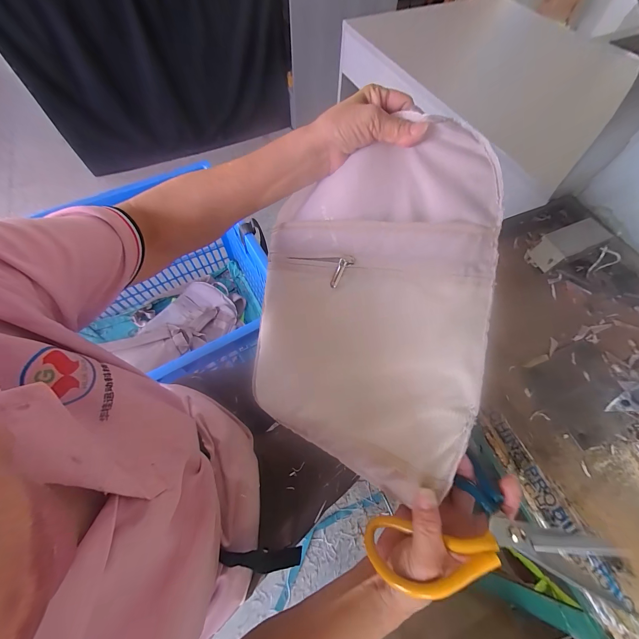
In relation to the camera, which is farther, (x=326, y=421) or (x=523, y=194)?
(x=523, y=194)

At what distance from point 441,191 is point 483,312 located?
115 mm

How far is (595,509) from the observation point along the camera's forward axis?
0.922ft

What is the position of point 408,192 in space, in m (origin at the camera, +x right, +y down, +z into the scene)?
(0.083, -0.118, 0.262)

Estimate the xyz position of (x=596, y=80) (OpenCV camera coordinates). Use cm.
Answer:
(131.1, -113.1, 133.1)

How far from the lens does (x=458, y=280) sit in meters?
0.252

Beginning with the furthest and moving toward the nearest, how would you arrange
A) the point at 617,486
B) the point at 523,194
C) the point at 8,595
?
the point at 523,194 > the point at 617,486 > the point at 8,595

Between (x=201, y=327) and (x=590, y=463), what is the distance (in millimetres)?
1159

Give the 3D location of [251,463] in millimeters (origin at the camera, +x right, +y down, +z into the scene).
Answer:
(-106, 223, 436)

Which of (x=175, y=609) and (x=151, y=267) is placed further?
(x=151, y=267)

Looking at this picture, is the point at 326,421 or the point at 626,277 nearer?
the point at 326,421

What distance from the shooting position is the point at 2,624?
62 millimetres

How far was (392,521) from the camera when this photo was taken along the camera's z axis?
0.259 meters

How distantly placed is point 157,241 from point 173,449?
0.712ft

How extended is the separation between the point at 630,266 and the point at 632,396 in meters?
0.315

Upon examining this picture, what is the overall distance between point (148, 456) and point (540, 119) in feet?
7.415

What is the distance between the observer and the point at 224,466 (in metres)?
0.378

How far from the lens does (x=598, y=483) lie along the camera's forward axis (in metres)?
0.292

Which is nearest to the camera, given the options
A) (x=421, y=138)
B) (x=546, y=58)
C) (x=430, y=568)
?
(x=430, y=568)

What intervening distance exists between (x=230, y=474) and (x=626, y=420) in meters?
0.481

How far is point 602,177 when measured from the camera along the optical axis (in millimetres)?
417

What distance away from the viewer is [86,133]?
1.448m

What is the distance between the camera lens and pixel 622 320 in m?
0.378
